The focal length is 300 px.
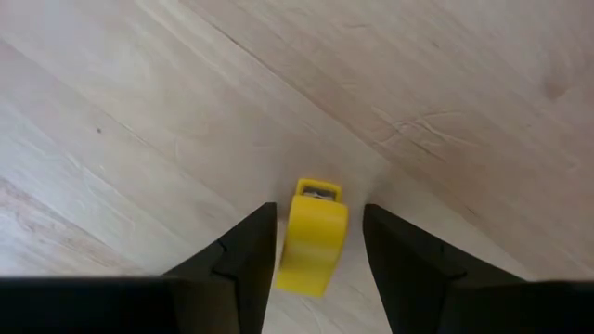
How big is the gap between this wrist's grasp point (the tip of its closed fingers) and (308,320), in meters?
0.046

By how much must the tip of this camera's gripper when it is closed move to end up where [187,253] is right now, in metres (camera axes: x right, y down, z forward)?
(-0.053, 0.016, 0.009)

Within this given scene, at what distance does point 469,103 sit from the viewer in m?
0.097

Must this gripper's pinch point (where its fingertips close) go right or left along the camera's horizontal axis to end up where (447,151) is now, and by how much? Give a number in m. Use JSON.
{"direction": "right", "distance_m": 0.041}

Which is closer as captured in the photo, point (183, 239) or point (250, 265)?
point (250, 265)

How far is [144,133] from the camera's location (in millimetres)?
108

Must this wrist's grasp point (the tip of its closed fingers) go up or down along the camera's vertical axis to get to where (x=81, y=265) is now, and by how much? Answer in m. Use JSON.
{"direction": "down", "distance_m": 0.023}

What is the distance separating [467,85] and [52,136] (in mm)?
147

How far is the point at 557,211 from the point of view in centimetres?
10.3

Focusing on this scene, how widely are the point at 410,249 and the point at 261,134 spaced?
0.060m

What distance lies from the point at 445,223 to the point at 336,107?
0.187 feet

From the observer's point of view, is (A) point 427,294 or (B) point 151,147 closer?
(A) point 427,294

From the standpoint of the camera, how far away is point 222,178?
109mm

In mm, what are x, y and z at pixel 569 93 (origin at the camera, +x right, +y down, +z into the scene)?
(86, -23, 94)

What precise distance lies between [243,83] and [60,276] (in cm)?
11.4

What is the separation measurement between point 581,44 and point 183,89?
0.126 metres

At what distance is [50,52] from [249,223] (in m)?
0.092

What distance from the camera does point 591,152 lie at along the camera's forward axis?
9.8 centimetres

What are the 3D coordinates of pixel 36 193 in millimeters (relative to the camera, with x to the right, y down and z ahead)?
(-101, 10, 117)

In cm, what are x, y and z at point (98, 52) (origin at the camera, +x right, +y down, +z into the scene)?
(-6.7, -3.9, 10.2)

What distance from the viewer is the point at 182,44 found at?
0.325 ft

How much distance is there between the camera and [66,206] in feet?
0.385

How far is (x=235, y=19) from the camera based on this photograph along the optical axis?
0.096m

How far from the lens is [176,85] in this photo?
0.337 ft
